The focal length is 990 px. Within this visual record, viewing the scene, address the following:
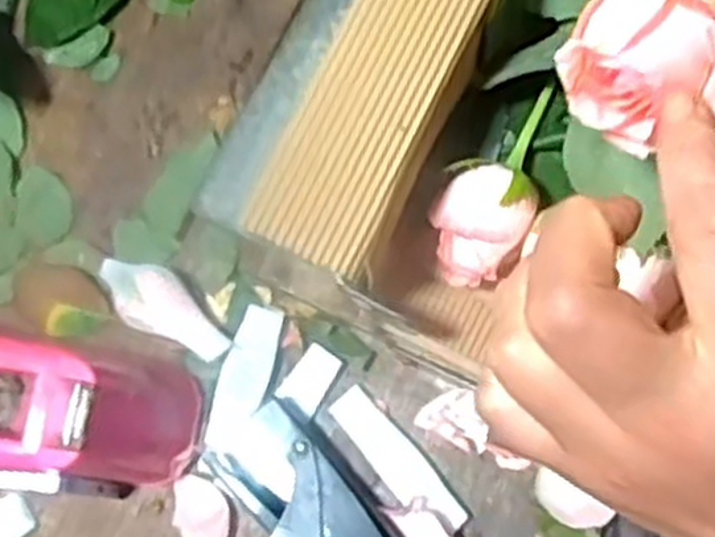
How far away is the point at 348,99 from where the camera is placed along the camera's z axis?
1.170 feet

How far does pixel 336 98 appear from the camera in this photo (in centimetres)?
35.6

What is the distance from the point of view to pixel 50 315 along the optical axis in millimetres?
550

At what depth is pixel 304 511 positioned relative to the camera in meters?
0.490

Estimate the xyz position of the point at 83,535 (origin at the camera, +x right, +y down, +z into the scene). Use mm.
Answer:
(-138, 136, 529)

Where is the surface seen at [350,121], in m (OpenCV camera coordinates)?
(-0.001, -0.053, 0.356)

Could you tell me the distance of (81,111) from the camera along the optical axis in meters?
0.567

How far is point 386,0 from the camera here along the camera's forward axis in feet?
1.182

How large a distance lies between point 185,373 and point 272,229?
0.676 ft

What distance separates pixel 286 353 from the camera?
1.737 feet

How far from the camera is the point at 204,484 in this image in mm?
520

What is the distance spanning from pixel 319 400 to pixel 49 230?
175mm

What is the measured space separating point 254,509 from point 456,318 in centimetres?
16.9

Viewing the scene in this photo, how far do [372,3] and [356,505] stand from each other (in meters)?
0.252

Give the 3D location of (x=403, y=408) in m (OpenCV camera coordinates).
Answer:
(0.026, 0.073, 0.518)

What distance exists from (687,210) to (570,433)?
0.210 feet

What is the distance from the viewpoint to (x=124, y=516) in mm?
529
